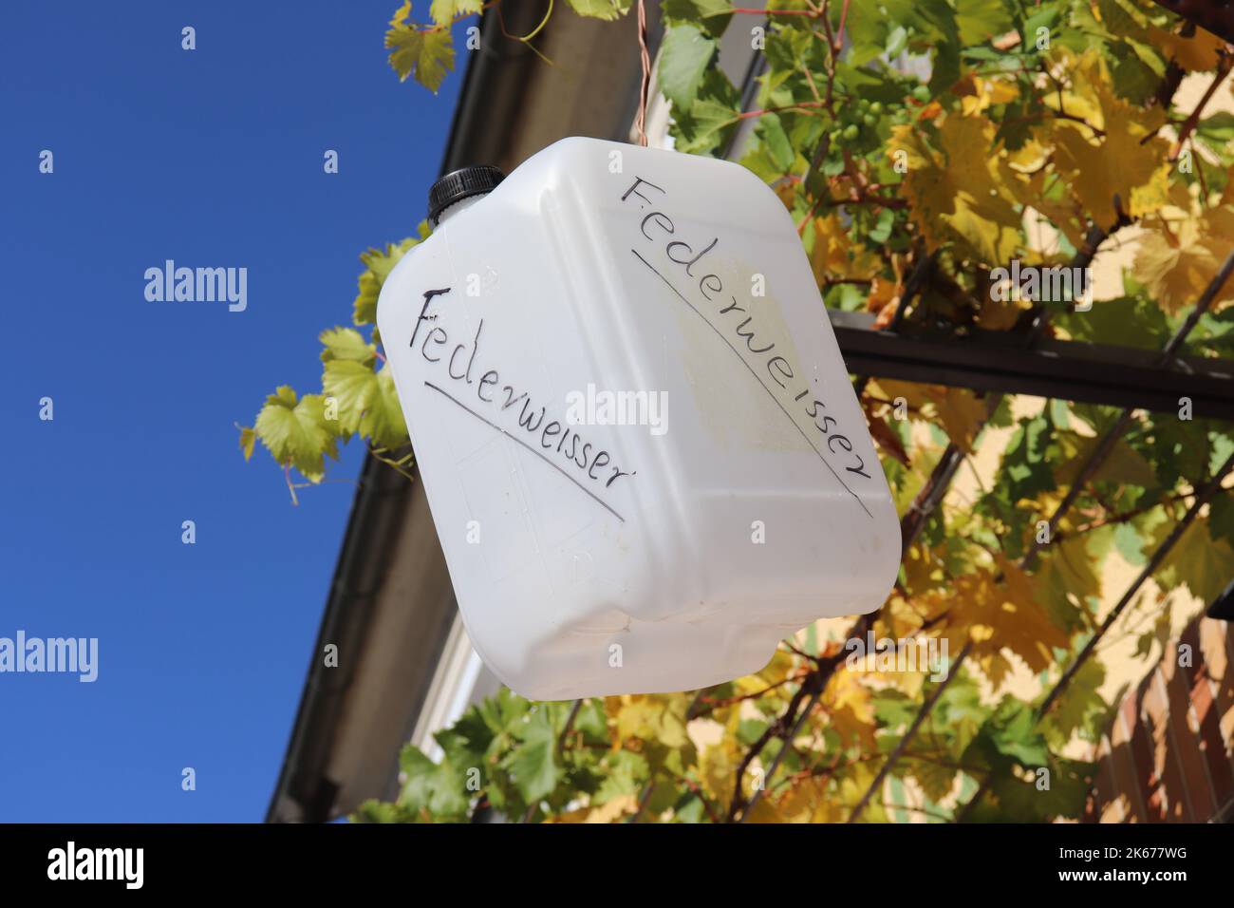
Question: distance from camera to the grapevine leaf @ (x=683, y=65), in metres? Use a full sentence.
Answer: The camera depth at the grapevine leaf @ (x=683, y=65) is 1.53 metres.

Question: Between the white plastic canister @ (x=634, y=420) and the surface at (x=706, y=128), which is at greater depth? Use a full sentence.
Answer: Out of the white plastic canister @ (x=634, y=420) and the surface at (x=706, y=128), the one further from the camera is the surface at (x=706, y=128).

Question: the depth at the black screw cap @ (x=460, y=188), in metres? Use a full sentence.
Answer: Judging by eye, the black screw cap @ (x=460, y=188) is 1.06 metres from the camera.

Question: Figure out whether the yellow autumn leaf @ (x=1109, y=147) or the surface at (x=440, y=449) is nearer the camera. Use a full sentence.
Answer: Of the surface at (x=440, y=449) and the yellow autumn leaf @ (x=1109, y=147), the shallower in depth is the surface at (x=440, y=449).

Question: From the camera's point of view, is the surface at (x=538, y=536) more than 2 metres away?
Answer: No.

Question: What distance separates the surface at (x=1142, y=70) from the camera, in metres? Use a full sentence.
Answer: The distance from the camera to the surface at (x=1142, y=70) is 1.53 metres.

